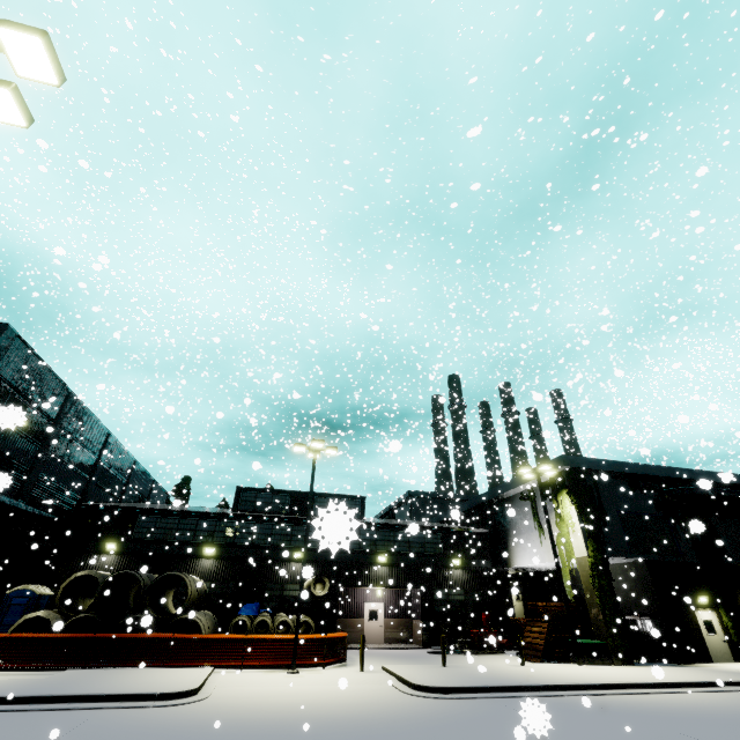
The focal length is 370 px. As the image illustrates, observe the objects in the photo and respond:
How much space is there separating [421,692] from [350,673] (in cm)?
419

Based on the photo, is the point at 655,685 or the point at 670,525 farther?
the point at 670,525

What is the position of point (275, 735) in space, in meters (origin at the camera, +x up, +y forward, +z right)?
(-8.66, 8.76, -2.23)

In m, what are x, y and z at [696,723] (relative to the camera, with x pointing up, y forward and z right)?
(-10.04, 10.52, 9.28)

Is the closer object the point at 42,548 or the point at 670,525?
the point at 670,525

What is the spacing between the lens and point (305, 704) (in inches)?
451

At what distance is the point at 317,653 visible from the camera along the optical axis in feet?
55.3

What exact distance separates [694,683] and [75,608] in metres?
28.5

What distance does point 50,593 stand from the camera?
20141 mm

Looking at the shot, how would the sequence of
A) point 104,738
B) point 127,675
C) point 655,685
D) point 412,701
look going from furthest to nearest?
point 655,685, point 127,675, point 412,701, point 104,738

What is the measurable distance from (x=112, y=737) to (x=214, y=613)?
17120mm

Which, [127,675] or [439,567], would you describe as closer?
[127,675]

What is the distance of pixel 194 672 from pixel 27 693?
17.8ft

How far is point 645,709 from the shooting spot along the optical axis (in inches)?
465

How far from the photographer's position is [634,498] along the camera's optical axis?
24438 mm

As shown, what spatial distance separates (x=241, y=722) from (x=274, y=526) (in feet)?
58.4

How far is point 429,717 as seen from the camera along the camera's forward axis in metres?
10.4

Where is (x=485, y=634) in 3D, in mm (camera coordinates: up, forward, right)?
(-18264, 25578, 7953)

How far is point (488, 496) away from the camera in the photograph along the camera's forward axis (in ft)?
102

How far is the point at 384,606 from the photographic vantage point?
90.4 feet

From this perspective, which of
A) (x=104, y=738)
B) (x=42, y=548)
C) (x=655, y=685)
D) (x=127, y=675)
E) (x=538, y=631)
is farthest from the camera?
(x=42, y=548)

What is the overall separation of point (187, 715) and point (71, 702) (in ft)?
12.0

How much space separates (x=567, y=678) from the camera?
49.4 ft
